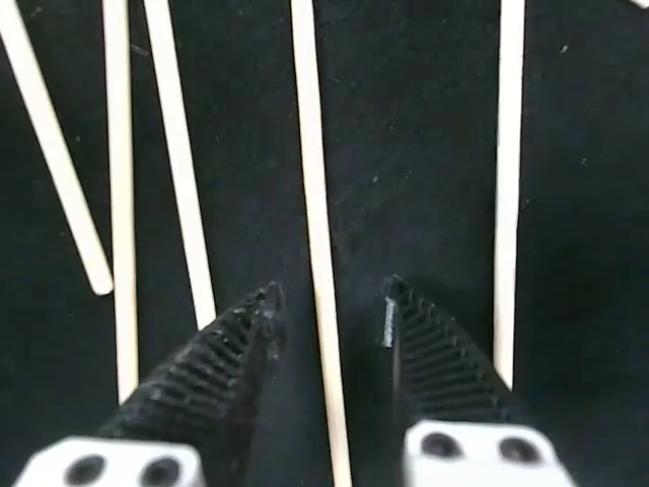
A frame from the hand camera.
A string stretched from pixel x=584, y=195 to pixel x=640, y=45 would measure 45mm.
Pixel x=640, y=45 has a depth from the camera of 131mm.
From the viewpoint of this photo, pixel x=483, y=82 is 132mm away.
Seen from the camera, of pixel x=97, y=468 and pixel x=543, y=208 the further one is pixel x=543, y=208.
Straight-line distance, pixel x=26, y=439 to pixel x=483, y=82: 180mm.
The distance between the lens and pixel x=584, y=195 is 139mm.
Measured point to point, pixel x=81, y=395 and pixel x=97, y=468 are 86mm apart.
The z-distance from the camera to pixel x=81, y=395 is 147mm.
